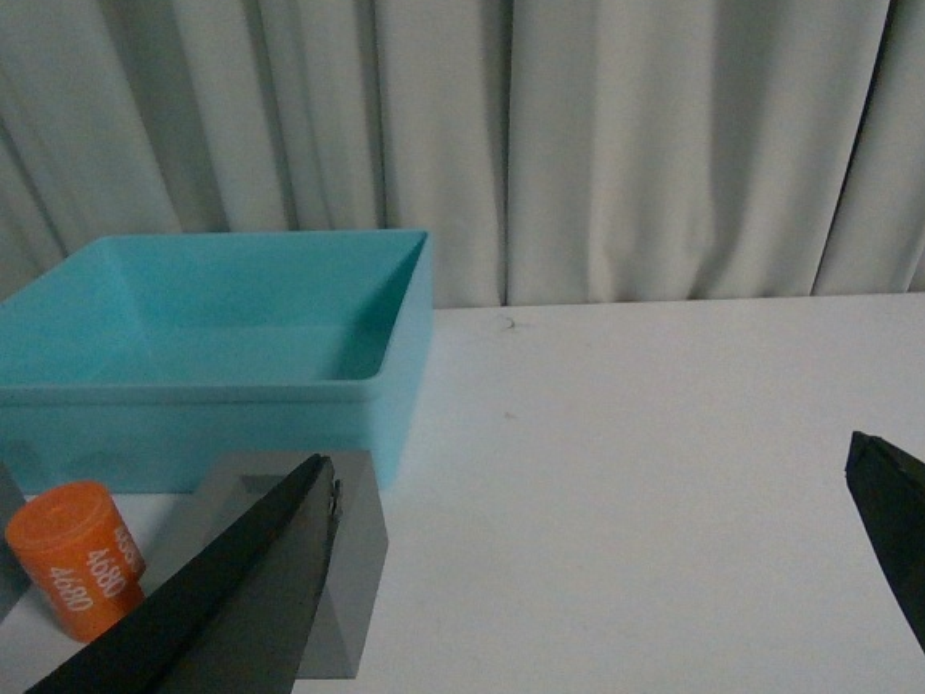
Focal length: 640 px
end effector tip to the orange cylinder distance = 0.330 m
